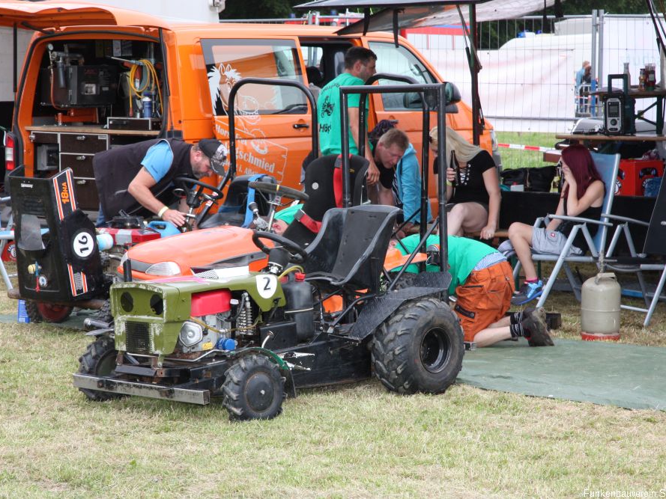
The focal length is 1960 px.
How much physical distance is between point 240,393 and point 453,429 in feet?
3.26

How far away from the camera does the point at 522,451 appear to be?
27.6 feet

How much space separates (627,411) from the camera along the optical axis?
380 inches

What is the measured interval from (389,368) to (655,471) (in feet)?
7.38

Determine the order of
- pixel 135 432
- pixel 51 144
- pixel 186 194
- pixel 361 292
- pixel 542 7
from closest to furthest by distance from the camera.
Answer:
pixel 135 432
pixel 361 292
pixel 186 194
pixel 51 144
pixel 542 7

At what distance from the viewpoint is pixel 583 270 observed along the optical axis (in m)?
17.9

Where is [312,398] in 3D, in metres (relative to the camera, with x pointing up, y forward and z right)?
(-0.77, 10.09, -0.10)

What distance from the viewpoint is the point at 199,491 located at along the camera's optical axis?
755 cm

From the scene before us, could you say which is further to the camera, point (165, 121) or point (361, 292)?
point (165, 121)

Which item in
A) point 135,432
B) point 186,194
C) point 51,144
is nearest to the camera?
point 135,432

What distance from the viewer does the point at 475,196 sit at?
15.7m

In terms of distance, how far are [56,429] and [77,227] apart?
296cm

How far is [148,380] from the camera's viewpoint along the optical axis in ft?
30.8

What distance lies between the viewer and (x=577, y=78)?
3236cm

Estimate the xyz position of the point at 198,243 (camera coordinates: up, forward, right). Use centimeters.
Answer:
(4, 1159, -80)

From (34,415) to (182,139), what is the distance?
5.29m

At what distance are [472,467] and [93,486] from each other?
1542mm

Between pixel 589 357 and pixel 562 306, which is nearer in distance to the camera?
pixel 589 357

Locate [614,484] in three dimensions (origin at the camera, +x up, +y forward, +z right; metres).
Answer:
(-0.91, 7.60, 1.09)

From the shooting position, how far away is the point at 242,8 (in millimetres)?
47458

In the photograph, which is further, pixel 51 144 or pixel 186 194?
pixel 51 144

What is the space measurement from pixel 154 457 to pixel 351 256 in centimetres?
247

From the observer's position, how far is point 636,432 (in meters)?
8.94
